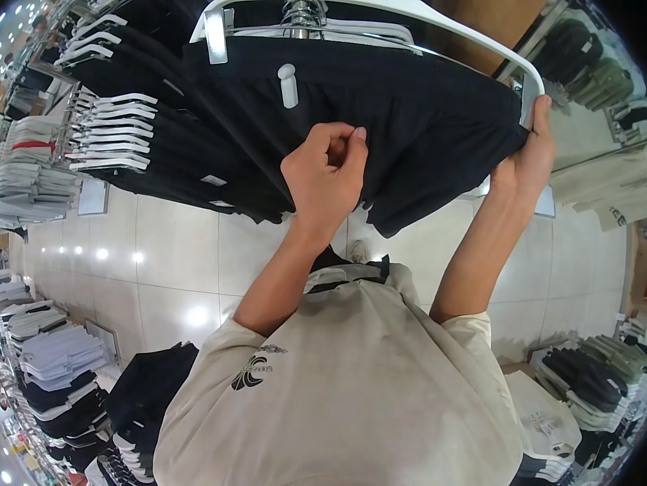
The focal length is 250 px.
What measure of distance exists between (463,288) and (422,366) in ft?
0.385

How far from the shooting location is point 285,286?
29.6 centimetres

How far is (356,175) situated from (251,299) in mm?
216

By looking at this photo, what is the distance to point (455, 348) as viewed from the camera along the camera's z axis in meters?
0.264

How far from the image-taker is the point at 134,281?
1.588 metres

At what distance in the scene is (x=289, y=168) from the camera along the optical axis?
0.231 metres

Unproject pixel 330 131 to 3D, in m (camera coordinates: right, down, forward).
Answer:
(0.008, -0.103, 0.215)

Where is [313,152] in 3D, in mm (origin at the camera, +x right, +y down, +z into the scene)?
(-8, -81, 213)

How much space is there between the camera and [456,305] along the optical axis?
0.317 metres

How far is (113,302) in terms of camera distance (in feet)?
5.476

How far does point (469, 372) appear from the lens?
226mm

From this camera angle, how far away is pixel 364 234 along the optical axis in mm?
1464

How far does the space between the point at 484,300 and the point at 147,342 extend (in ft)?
7.373

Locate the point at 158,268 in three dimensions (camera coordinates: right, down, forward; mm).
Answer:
(-1222, 182, 1557)

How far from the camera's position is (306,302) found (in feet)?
1.343

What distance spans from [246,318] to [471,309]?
1.059 feet
